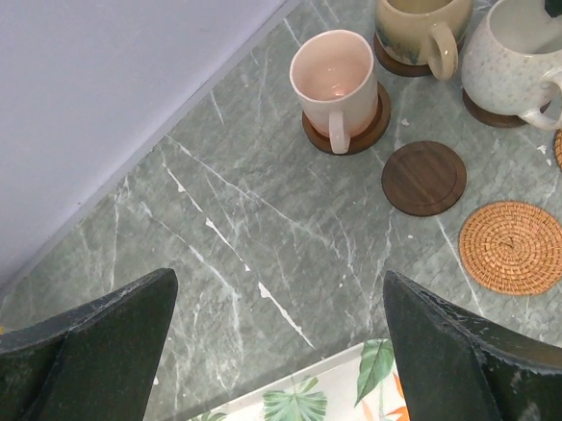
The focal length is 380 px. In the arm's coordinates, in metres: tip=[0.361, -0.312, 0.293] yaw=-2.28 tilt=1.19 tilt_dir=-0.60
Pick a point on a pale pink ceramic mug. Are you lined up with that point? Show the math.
Pale pink ceramic mug: at (334, 82)
Where the gripper would land, going straight down: (370, 324)
Error right in the image ≈ -0.021 m
Error up in the image ≈ 0.282 m
Image right, in the arm's axes = (cos(yaw), sin(yaw)) = (cos(-2.28), sin(-2.28)) = (-0.651, -0.759)
Image up, in the arm's axes = (-sin(yaw), cos(yaw)) = (0.759, -0.651)
Move = error right · image right + error up · image up = -0.021 · (-0.651, -0.759) + 0.282 · (0.759, -0.651) = (0.228, -0.168) m
Target = tip + move = (0.361, -0.312) + (0.228, -0.168) = (0.589, -0.480) m
Distance to move = √(0.228² + (-0.168)²) = 0.283 m
Lined up (within 0.02 m)? 0.283 ≥ 0.02, so no
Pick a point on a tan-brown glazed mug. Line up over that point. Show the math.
Tan-brown glazed mug: at (420, 33)
Where the gripper would land, going straight down: (370, 324)
Error right in the image ≈ 0.077 m
Error up in the image ≈ 0.283 m
Image right, in the arm's axes = (cos(yaw), sin(yaw)) = (cos(-2.28), sin(-2.28)) = (-0.651, -0.759)
Image up, in the arm's axes = (-sin(yaw), cos(yaw)) = (0.759, -0.651)
Move = error right · image right + error up · image up = 0.077 · (-0.651, -0.759) + 0.283 · (0.759, -0.651) = (0.165, -0.243) m
Target = tip + move = (0.361, -0.312) + (0.165, -0.243) = (0.526, -0.555) m
Distance to move = √(0.165² + (-0.243)²) = 0.294 m
Lined up already (within 0.02 m)? 0.294 ≥ 0.02, so no
